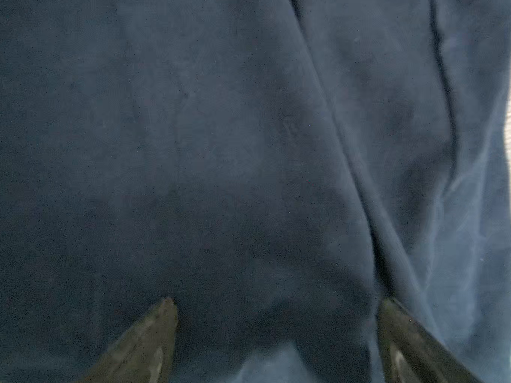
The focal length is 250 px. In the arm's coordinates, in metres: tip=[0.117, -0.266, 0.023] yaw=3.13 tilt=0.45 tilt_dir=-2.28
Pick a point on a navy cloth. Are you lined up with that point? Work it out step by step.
Navy cloth: pixel (218, 132)
Where the gripper would land: (260, 305)
Gap right in the image ≈ -0.015 m
Gap up in the image ≈ 0.064 m
Image right, in the arm's axes = (cos(yaw), sin(yaw)) = (cos(3.13), sin(3.13)) = (-1.000, 0.012)
Image up, in the arm's axes = (-sin(yaw), cos(yaw)) = (-0.012, -1.000)
Move = gap right * image right + gap up * image up = -0.015 * (-1.000, 0.012) + 0.064 * (-0.012, -1.000) = (0.014, -0.064) m
Target = tip + move = (0.117, -0.266) + (0.014, -0.064) = (0.131, -0.330) m
Distance to move = sqrt(0.014^2 + (-0.064)^2) = 0.066 m
Lined up (within 0.02 m)? 0.066 >= 0.02, so no
